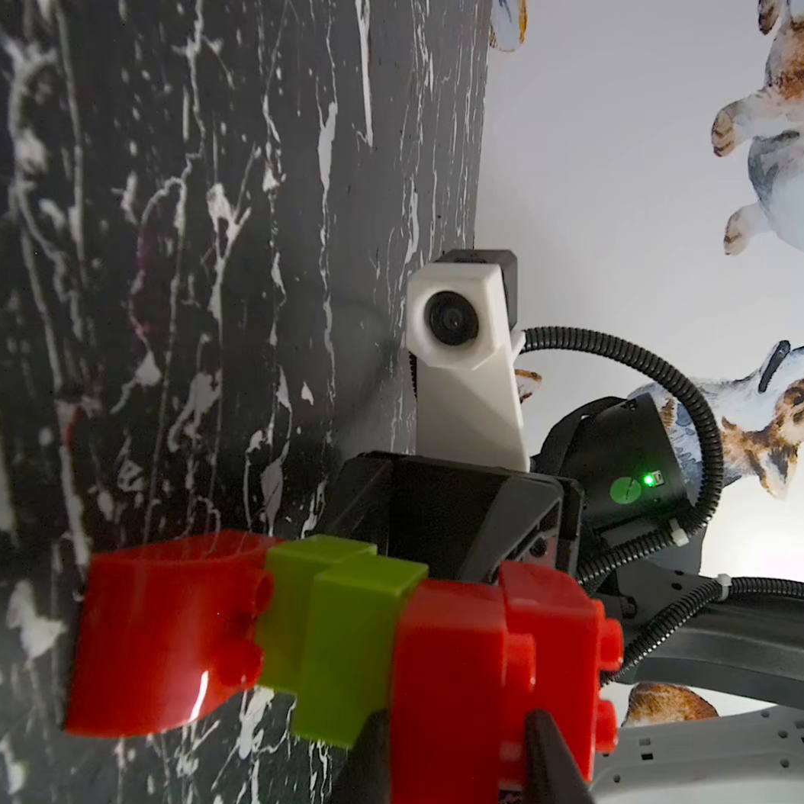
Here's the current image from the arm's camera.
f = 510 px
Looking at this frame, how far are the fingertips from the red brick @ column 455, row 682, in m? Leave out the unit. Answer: 0.014
